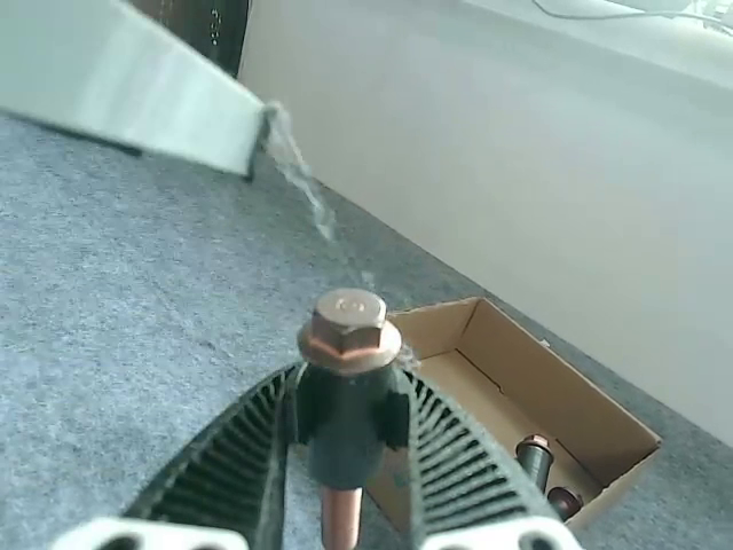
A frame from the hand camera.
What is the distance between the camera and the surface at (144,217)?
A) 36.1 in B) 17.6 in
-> B)
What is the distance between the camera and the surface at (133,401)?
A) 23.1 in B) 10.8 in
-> B)
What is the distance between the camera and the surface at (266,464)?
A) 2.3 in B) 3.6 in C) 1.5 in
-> B)
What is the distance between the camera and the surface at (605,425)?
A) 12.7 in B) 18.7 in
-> A)
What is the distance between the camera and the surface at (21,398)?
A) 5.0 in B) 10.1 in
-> B)
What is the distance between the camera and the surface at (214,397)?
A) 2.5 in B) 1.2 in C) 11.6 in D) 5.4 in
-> C)
